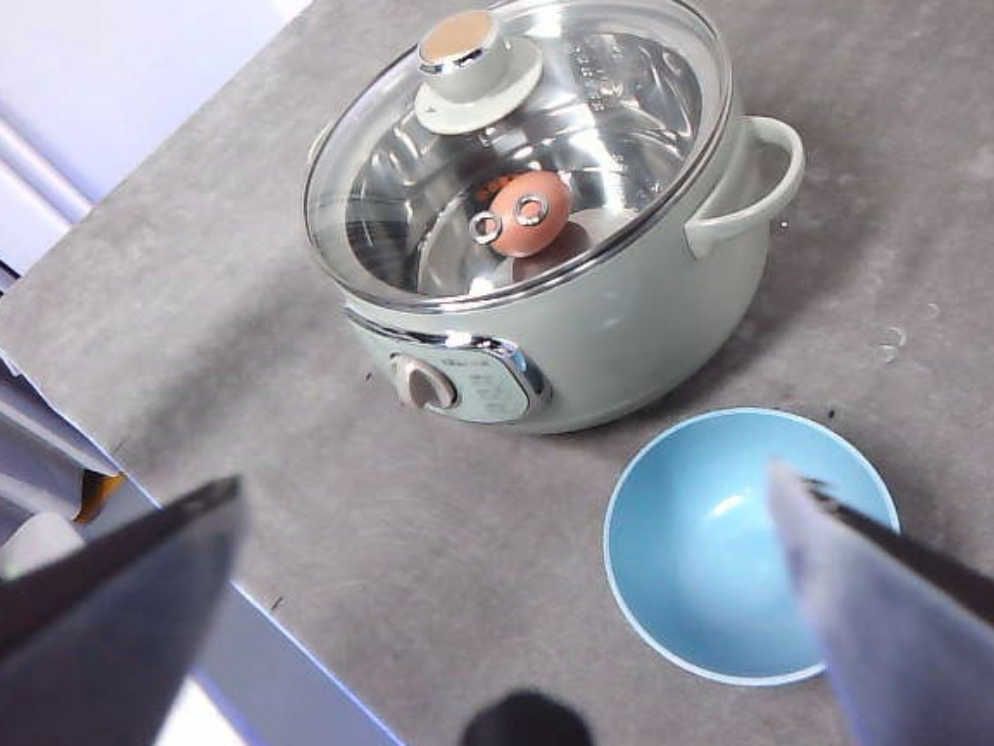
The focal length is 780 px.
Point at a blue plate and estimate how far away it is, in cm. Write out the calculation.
Pixel: (694, 560)
Edges: (673, 662), (803, 419)
Apparent span = √((803 - 673)² + (662 - 419)²) = 276 px
Physical span ≈ 11.8 cm
Depth = focal length × physical span / apparent span = 780 × 11.8 / 276 = 33.3 cm
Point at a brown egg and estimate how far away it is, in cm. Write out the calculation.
Pixel: (528, 206)
Edges: (529, 173), (529, 254)
Apparent span = 254 - 173 = 81 px
Physical span ≈ 4.8 cm
Depth = focal length × physical span / apparent span = 780 × 4.8 / 81 = 46.2 cm
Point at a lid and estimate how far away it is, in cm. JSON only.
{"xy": [594, 87], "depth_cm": 46.1}
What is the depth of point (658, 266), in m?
0.348
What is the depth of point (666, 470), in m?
0.367
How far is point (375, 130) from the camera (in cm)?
46.3
